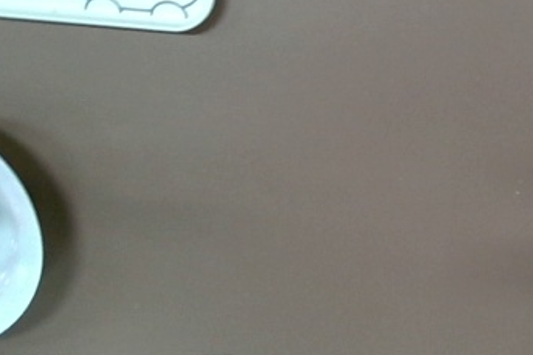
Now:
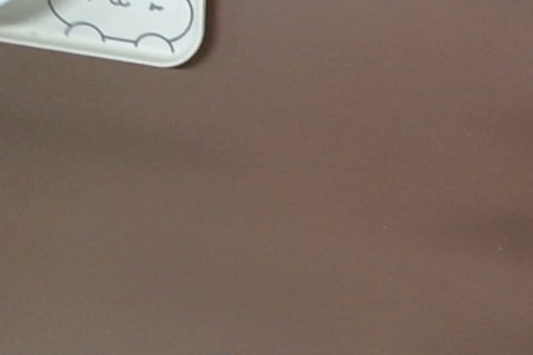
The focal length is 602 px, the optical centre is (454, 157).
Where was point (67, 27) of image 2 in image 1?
[86, 1]
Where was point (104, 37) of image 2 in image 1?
[121, 9]
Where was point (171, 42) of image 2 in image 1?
[184, 8]
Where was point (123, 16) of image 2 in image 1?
out of view
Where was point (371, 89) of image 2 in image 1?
[379, 39]
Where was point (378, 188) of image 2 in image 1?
[393, 138]
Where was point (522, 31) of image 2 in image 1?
out of view
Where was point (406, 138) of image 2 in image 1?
[417, 86]
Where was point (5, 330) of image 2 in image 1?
[37, 311]
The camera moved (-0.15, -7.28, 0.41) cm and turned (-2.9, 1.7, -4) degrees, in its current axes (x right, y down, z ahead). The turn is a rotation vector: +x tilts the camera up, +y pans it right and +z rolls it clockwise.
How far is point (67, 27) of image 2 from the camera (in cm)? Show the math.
Match in image 1: (86, 1)
Lens distortion: too large to triangulate
Depth ≈ 47.2 cm
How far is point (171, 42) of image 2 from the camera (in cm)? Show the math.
Match in image 1: (184, 8)
Lens distortion: small
Corrected for the turn = (184, 8) rotated by (2.9, -1.7, 4) degrees = (171, -47)
Disparity in y = -47 - 42 = -89 px
Pixels from centre = -47 - 157 = -204 px
Depth = (focal length × move down - pixels from centre × move ahead) / disparity = (602 × (-7.28) - (-204) × 0.41) / (-89) = (-4382.56 - (-83.64)) / (-89) = -4298.92 / (-89) = 48.3 cm
